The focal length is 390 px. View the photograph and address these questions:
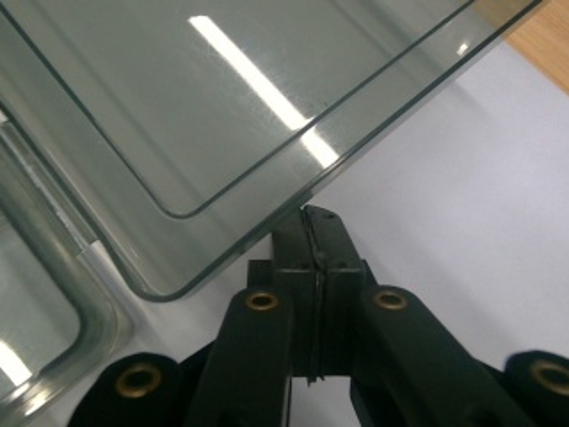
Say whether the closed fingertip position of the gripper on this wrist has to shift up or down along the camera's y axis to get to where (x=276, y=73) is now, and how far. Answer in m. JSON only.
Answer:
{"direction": "up", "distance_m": 0.054}

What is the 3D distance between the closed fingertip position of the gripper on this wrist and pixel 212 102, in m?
0.048

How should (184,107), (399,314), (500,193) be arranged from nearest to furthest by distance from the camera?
1. (399,314)
2. (184,107)
3. (500,193)

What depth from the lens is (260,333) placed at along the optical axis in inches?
2.48

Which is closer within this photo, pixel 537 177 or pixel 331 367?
pixel 331 367

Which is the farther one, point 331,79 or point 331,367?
point 331,79

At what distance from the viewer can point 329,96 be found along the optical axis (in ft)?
0.425

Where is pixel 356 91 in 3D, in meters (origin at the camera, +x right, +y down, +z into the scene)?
(0.025, -0.042, 0.133)

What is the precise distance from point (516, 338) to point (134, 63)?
14.8 centimetres

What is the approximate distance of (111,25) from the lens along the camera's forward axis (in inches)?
5.03

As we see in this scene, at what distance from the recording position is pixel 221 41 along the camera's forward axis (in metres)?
0.132

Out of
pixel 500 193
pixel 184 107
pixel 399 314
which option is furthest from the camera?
pixel 500 193

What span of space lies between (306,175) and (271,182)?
1.0 centimetres

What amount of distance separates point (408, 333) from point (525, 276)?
0.082 meters

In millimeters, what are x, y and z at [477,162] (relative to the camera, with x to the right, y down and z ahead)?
(65, -17, 134)

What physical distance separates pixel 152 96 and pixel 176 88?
0.018 metres

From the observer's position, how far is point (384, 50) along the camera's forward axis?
0.140m

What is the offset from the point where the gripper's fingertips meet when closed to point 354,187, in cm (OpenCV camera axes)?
(1.8, -1.5, 1.2)

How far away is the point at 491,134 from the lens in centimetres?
13.8

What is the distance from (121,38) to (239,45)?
0.040m

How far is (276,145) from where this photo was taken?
11.4 centimetres

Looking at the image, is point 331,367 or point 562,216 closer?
point 331,367

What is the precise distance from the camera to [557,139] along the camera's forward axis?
0.463 ft

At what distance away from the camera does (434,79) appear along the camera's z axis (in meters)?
0.141

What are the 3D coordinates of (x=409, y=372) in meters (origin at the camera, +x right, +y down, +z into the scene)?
(0.017, 0.022, 0.054)

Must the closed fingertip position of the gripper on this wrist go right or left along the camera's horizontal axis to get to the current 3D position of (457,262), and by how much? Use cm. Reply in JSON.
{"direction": "right", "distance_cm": 4.9}
